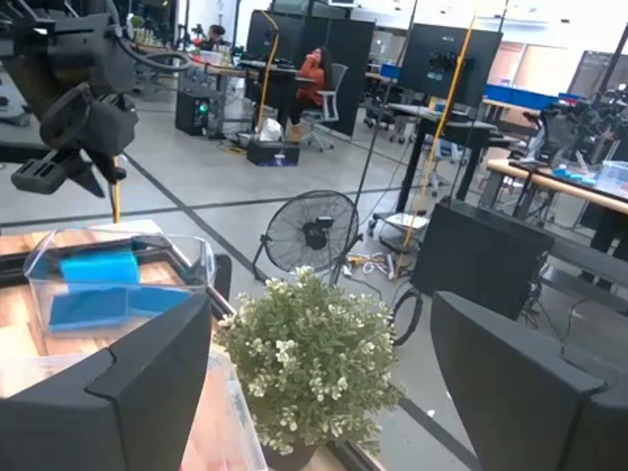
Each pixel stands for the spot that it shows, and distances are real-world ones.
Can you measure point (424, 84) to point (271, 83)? About 2.36 m, straight-line.
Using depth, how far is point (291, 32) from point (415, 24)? Roughly 2.08 m.
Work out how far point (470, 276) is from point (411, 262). Around 0.53 m, point to point.
